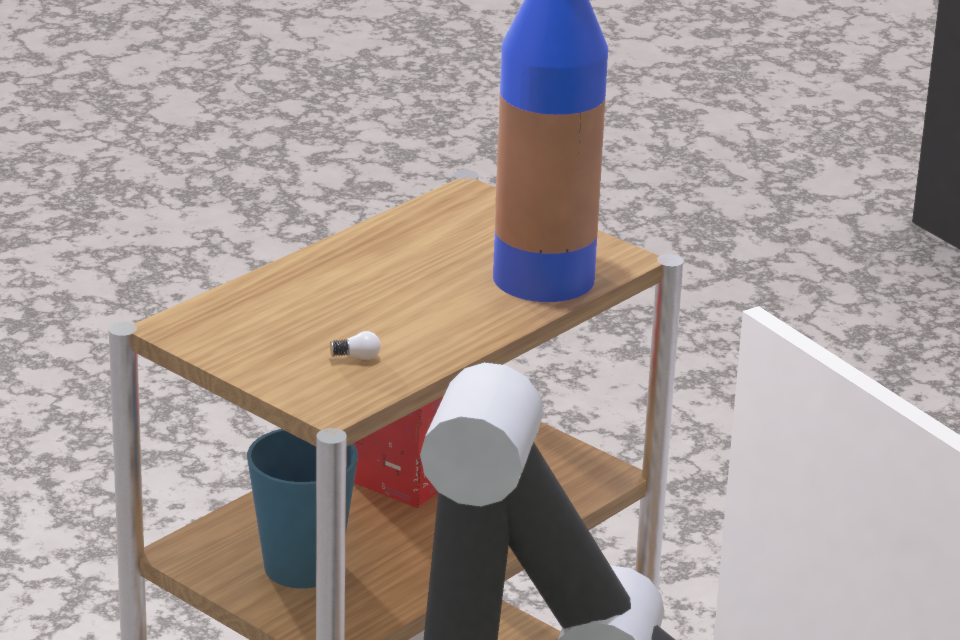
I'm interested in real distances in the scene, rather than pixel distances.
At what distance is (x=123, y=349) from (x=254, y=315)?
0.098m

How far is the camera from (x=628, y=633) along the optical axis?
5.606 feet

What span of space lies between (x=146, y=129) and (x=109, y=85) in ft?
0.762

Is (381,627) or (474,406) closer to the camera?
(474,406)

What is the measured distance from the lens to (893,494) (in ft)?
8.175

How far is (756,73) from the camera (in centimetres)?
569.6

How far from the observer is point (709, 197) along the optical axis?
516.0 cm

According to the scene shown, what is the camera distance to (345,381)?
1864mm

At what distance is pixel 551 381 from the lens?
4.519m

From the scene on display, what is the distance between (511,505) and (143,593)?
475 millimetres

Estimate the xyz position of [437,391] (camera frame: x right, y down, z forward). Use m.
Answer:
(-0.029, 0.050, 1.873)

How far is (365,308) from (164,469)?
2.327m

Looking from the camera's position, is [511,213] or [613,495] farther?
[613,495]

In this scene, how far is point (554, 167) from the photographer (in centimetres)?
192.3

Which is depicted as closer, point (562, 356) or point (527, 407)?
point (527, 407)

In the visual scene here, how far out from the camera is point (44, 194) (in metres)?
5.080

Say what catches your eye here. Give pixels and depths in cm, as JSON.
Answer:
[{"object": "bulb", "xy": [357, 346], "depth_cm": 188.0}]

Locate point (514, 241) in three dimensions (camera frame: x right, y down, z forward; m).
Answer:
(0.025, -0.057, 1.961)
